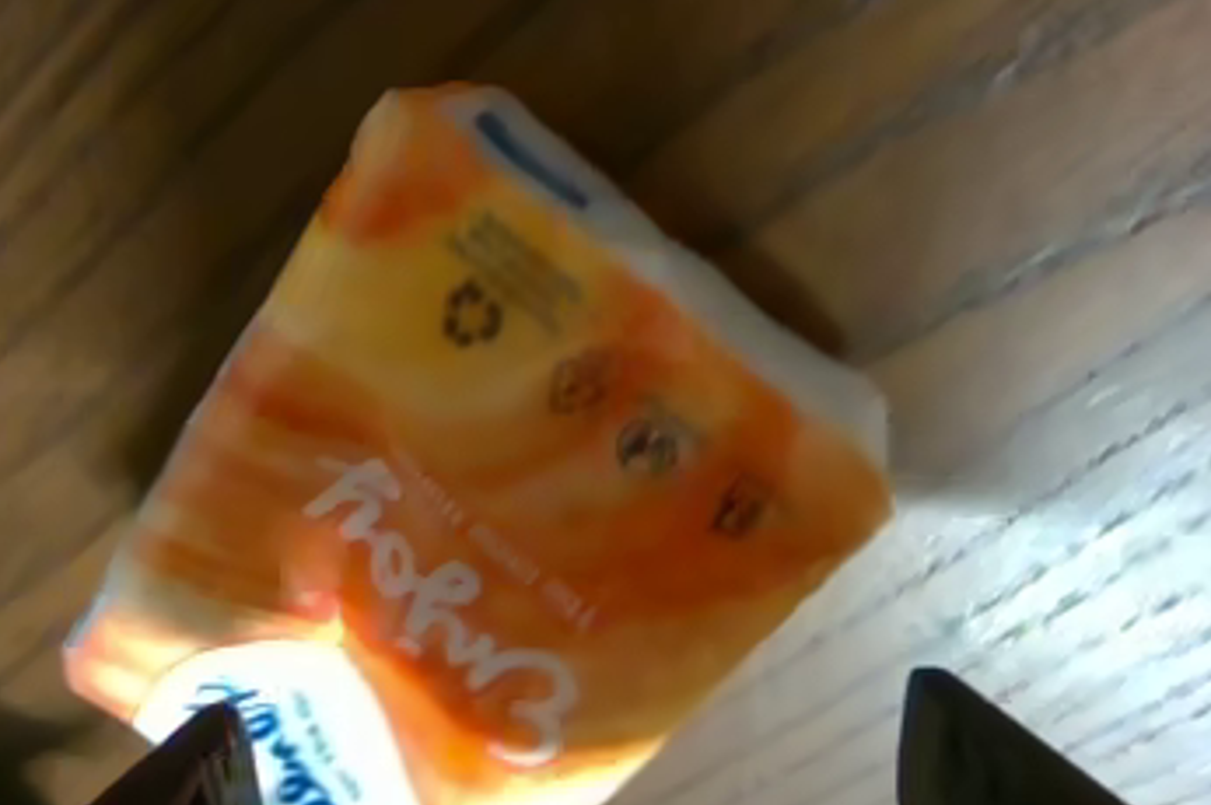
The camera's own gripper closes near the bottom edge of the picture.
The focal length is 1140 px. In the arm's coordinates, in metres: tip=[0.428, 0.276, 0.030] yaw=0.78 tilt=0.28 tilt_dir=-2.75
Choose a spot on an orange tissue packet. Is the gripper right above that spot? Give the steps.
Orange tissue packet: pixel (488, 509)
Spot straight below the gripper: (555, 774)
Gap right in the picture ≈ -0.006 m
Gap up in the picture ≈ 0.023 m
Picture right, in the arm's axes = (cos(yaw), sin(yaw)) = (cos(0.78), sin(0.78)) = (0.711, 0.703)
Picture up, in the arm's axes = (-sin(yaw), cos(yaw)) = (-0.703, 0.711)
Move = gap right · picture right + gap up · picture up = -0.006 · (0.711, 0.703) + 0.023 · (-0.703, 0.711) = (-0.020, 0.012) m
New position = tip + move = (0.428, 0.276) + (-0.020, 0.012) = (0.408, 0.288) m
Length of the move = √((-0.020)² + 0.012²) = 0.023 m
Lined up (within 0.02 m)? 0.023 ≥ 0.02, so no
